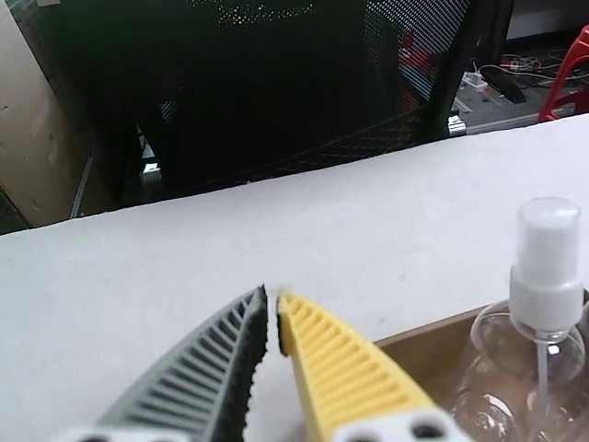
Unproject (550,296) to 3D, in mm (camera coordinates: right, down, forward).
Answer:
(92, 27, 150)

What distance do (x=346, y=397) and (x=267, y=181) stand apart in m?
0.375

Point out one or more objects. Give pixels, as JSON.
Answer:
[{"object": "dark mesh chair", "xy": [277, 83]}]

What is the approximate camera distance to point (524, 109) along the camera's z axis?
189.9 centimetres

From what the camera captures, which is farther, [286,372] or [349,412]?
[286,372]

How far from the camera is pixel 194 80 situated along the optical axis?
0.557 m

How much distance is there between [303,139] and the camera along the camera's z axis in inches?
26.06

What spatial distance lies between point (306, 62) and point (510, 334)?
0.467 meters

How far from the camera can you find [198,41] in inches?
19.96

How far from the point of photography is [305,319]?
11.8 cm

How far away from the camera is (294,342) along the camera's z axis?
0.110 m

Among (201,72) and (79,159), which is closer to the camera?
(201,72)

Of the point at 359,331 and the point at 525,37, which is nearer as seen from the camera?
the point at 359,331

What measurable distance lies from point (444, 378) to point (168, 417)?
218 mm

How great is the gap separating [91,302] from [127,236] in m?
0.080

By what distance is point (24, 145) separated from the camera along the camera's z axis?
54.05 inches

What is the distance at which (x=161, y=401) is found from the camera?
3.35 inches

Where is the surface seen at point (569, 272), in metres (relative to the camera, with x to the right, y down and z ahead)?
(0.096, 0.018, 0.147)
